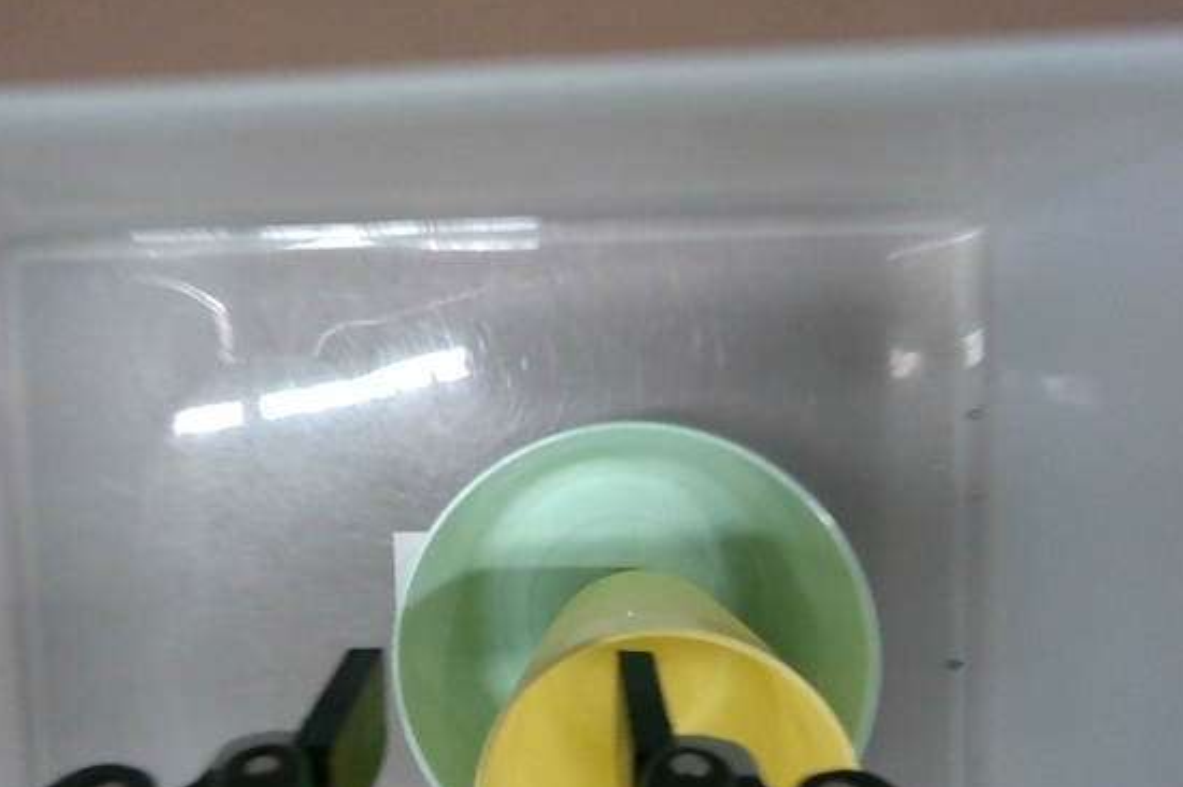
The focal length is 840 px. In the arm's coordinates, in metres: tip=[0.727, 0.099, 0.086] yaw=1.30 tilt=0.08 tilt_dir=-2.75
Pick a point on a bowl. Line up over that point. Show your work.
Bowl: pixel (605, 525)
Going straight down, the gripper lands at: (497, 723)
Error right in the picture ≈ 0.024 m
Error up in the picture ≈ 0.026 m
Picture right, in the arm's axes = (cos(yaw), sin(yaw)) = (cos(1.30), sin(1.30)) = (0.267, 0.964)
Picture up, in the arm's axes = (-sin(yaw), cos(yaw)) = (-0.964, 0.267)
Move = error right × picture right + error up × picture up = 0.024 × (0.267, 0.964) + 0.026 × (-0.964, 0.267) = (-0.019, 0.030) m
Goal = tip + move = (0.727, 0.099) + (-0.019, 0.030) = (0.708, 0.129) m
Length of the move = √((-0.019)² + 0.030²) = 0.036 m
Already lined up (within 0.02 m)? 0.036 ≥ 0.02, so no
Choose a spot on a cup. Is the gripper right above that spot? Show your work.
Cup: pixel (575, 760)
Going straight down, the gripper lands at: (497, 723)
Error right in the picture ≈ 0.015 m
Error up in the picture ≈ -0.020 m
Picture right, in the arm's axes = (cos(yaw), sin(yaw)) = (cos(1.30), sin(1.30)) = (0.267, 0.964)
Picture up, in the arm's axes = (-sin(yaw), cos(yaw)) = (-0.964, 0.267)
Move = error right × picture right + error up × picture up = 0.015 × (0.267, 0.964) + (-0.020) × (-0.964, 0.267) = (0.023, 0.009) m
Goal = tip + move = (0.727, 0.099) + (0.023, 0.009) = (0.750, 0.108) m
Length of the move = √(0.023² + 0.009²) = 0.025 m
Lined up (within 0.02 m)? 0.025 ≥ 0.02, so no
